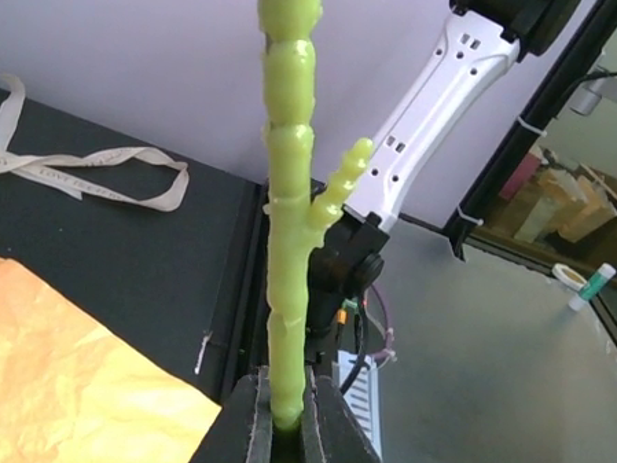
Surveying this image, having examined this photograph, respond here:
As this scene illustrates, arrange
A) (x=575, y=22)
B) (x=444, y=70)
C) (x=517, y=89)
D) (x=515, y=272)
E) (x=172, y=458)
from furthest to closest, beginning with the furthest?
1. (x=515, y=272)
2. (x=517, y=89)
3. (x=575, y=22)
4. (x=444, y=70)
5. (x=172, y=458)

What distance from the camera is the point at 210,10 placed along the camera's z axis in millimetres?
691

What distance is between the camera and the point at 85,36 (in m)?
0.704

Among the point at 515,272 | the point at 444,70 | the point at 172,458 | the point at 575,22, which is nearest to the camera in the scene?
the point at 172,458

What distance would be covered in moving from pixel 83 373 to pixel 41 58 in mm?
508

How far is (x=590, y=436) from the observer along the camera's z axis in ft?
2.021

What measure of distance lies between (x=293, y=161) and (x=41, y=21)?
0.772 metres

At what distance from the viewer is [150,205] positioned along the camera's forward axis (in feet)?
1.996

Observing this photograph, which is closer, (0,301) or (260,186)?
(0,301)

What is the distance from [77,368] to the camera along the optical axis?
40.4 cm

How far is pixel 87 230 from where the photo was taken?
54.3 centimetres

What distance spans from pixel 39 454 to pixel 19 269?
155 mm

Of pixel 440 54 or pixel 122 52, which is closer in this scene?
pixel 440 54

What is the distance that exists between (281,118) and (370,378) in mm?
512

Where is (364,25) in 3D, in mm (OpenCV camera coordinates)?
(74, -274, 712)

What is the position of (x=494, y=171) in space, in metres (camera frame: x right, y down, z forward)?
(0.267, -0.088, 0.789)

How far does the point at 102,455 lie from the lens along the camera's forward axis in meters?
0.367

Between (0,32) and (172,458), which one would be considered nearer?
(172,458)

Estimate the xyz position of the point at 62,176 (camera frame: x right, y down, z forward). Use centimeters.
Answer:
(-27.6, -6.2, 58.9)

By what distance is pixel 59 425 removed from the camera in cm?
36.9

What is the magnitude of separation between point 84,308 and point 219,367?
130mm

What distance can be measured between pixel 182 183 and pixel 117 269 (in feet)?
0.580

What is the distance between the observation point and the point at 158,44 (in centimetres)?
71.3
